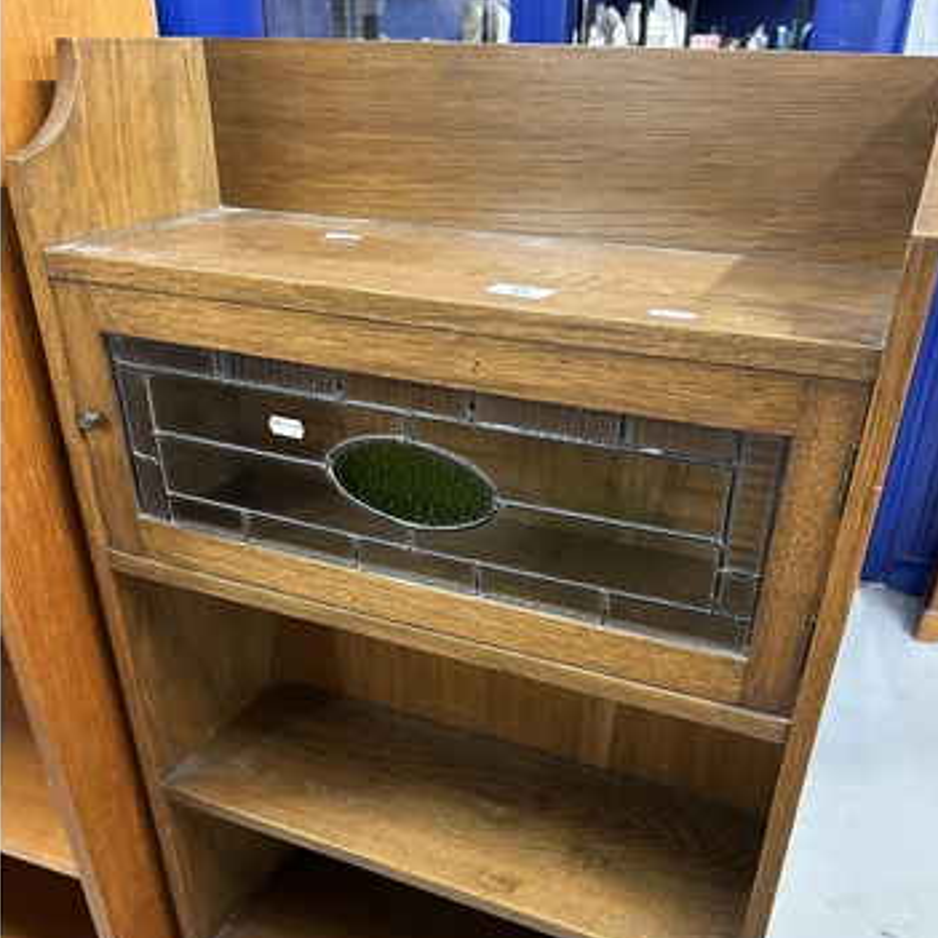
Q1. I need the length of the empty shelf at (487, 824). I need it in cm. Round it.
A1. 51 centimetres

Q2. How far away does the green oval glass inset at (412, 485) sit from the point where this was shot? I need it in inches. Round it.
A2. 37 inches

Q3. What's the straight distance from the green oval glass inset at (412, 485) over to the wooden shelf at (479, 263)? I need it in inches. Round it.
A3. 6 inches

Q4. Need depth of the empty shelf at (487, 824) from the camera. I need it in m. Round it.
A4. 1.15 metres

